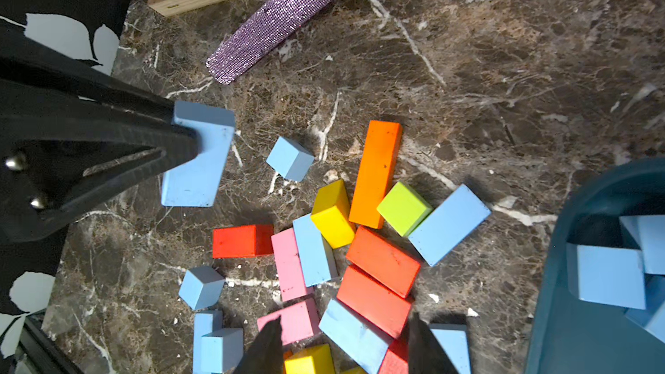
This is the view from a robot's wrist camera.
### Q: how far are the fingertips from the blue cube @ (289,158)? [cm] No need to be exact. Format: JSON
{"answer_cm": 21}

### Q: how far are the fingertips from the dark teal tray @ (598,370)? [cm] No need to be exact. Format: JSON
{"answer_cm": 20}

